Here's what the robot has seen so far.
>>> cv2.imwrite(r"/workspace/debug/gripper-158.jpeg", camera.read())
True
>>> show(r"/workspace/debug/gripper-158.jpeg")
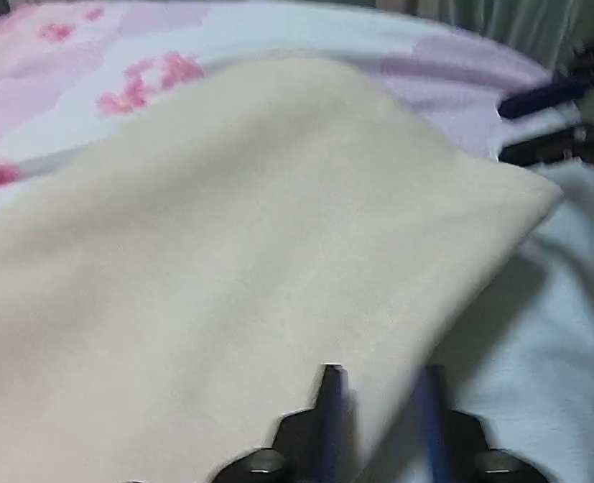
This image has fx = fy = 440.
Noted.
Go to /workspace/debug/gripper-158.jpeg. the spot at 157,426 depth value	14 centimetres
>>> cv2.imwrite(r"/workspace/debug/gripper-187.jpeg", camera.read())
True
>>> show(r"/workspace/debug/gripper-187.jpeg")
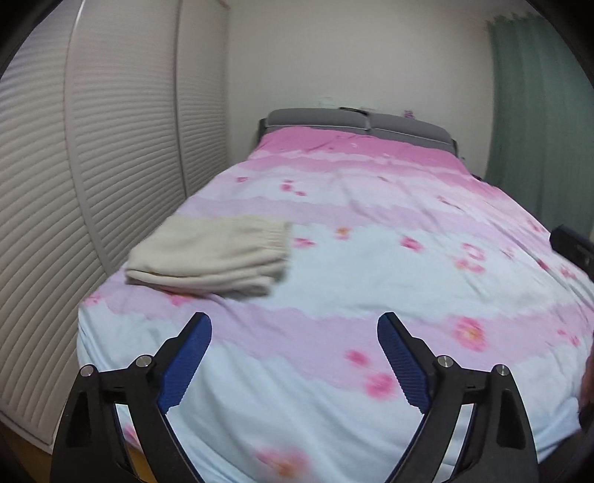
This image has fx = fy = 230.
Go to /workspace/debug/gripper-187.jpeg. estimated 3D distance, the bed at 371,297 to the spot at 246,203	46 centimetres
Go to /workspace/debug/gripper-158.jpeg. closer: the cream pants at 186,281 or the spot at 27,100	the cream pants at 186,281
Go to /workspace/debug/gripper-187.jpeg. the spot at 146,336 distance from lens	27 centimetres
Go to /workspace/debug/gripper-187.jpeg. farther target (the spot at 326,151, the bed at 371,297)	the spot at 326,151
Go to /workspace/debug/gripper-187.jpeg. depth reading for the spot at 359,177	81 centimetres
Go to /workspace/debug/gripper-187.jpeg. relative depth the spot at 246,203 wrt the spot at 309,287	25 centimetres
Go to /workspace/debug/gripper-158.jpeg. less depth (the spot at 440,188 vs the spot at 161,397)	the spot at 161,397
